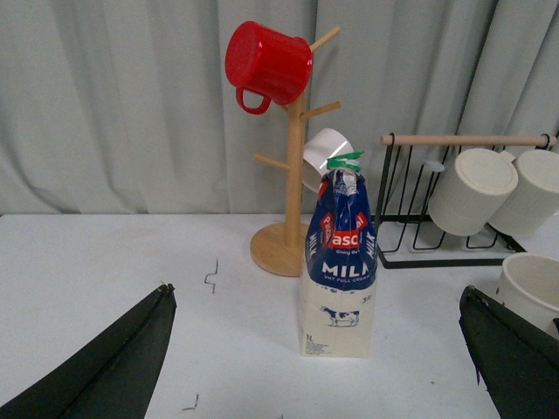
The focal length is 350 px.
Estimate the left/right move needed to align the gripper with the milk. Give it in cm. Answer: 4.4 cm right
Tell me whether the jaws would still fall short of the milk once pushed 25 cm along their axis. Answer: no
